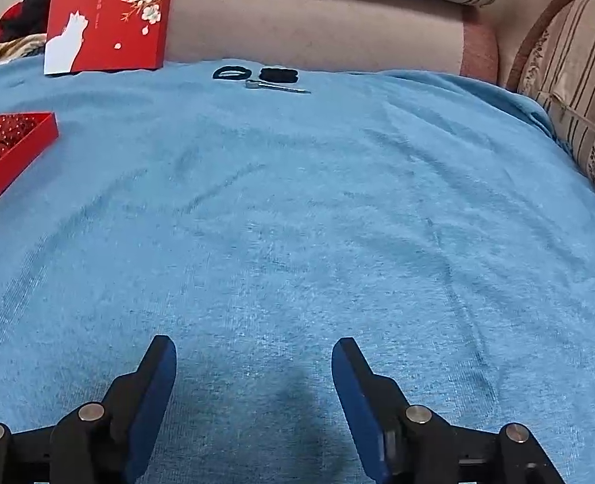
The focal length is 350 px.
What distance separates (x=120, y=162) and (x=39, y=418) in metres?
0.223

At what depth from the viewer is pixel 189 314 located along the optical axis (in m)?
0.181

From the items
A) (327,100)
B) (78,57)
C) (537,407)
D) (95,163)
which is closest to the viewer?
(537,407)

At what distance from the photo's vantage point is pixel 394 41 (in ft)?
1.788

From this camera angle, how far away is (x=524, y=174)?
0.345 meters

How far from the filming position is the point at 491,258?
23.8 centimetres

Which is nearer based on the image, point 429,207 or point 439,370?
point 439,370

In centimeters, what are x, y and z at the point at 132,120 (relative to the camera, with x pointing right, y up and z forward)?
(-17.4, 13.3, 33.6)

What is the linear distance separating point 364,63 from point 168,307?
0.562 meters

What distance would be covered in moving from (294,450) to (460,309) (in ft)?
0.428

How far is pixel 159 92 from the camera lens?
15.47 inches

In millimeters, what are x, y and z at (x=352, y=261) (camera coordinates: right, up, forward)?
(35, -13, 225)

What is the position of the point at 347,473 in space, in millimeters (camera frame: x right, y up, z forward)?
(25, -99, 129)

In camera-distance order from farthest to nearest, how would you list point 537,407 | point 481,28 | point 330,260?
point 481,28, point 330,260, point 537,407

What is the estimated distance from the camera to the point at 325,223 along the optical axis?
0.250 metres

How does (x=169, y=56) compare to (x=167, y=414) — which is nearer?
(x=167, y=414)

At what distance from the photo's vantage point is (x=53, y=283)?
177mm

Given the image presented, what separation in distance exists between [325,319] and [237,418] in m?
0.073

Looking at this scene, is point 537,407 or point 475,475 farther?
point 537,407

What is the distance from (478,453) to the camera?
0.067 metres

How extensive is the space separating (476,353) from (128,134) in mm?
345

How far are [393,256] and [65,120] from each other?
0.384 metres

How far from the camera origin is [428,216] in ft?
0.874
